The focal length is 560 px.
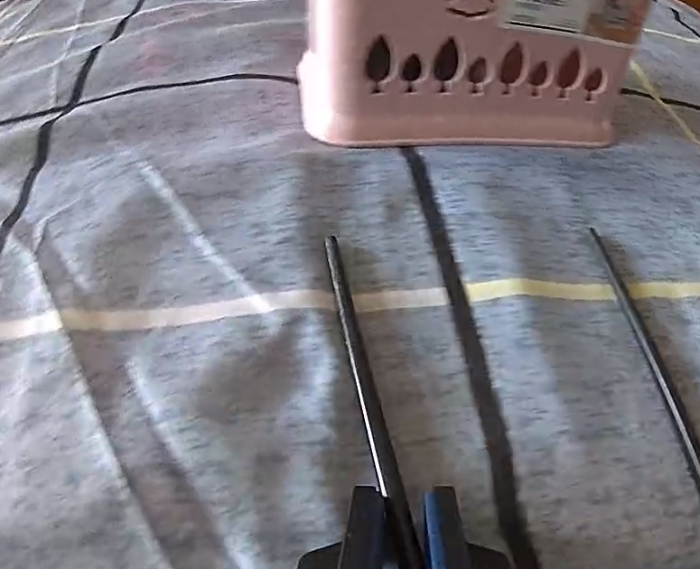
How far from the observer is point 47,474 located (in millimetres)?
123

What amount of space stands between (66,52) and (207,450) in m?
0.31

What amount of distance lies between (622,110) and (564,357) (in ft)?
0.61

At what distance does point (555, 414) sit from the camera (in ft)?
0.45

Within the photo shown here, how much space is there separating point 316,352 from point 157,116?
155 millimetres

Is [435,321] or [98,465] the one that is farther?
[435,321]

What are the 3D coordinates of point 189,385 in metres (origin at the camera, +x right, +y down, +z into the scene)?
(-0.043, 0.026, 0.143)

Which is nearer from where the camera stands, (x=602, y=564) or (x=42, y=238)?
(x=602, y=564)

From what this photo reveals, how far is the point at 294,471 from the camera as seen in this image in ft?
0.42

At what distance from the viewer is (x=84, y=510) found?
117mm

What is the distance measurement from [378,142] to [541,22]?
0.09 m

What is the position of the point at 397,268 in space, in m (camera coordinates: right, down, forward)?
(0.015, -0.005, 0.175)

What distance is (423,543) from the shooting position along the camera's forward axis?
0.376ft

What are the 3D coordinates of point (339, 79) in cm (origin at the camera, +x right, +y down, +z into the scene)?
(-0.6, -8.3, 21.4)

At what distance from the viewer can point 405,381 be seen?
0.15 metres

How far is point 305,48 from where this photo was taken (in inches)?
11.54

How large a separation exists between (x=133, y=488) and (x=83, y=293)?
7.1 centimetres

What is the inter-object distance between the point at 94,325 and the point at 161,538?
7.1 cm

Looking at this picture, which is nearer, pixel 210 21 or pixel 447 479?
pixel 447 479

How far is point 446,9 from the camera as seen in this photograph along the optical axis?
0.19m

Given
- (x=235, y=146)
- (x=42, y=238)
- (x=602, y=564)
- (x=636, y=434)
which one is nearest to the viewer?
(x=602, y=564)

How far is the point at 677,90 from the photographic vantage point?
29.8 cm

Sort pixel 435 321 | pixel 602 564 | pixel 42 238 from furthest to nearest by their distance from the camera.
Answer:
pixel 42 238
pixel 435 321
pixel 602 564
